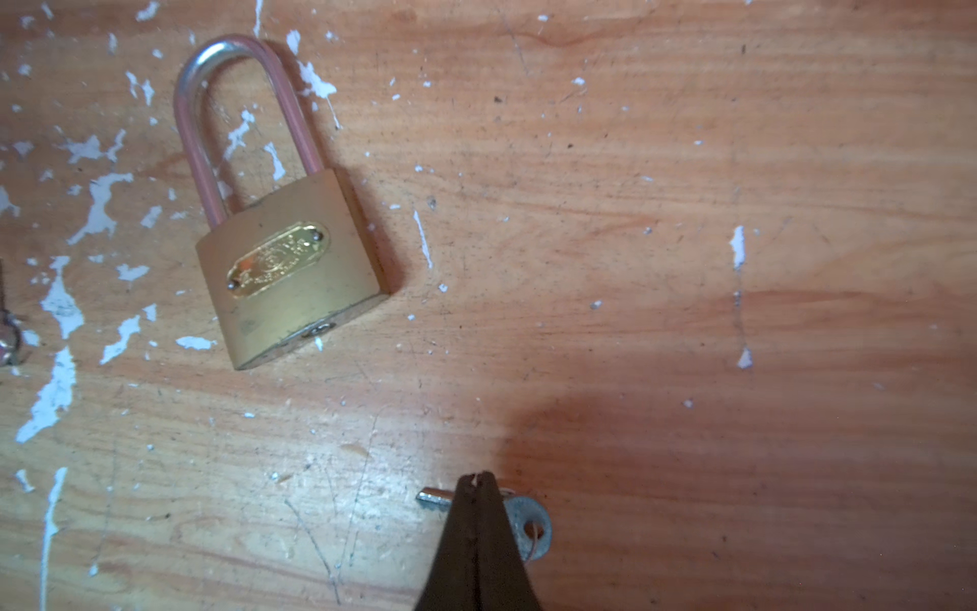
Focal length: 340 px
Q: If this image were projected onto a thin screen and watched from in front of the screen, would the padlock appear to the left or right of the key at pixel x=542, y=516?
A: left
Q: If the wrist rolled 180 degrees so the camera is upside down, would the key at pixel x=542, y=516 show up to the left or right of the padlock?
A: left
